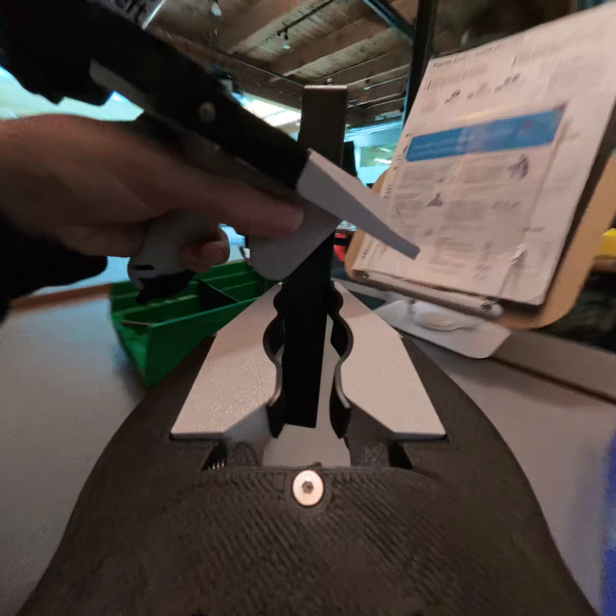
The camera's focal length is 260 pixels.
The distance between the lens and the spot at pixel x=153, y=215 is 115mm.
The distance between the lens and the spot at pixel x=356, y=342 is 91mm.
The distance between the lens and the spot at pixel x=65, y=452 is 252mm.
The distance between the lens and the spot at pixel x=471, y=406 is 69mm.
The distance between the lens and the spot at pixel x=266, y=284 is 573mm.
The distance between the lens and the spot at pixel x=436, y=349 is 439mm.
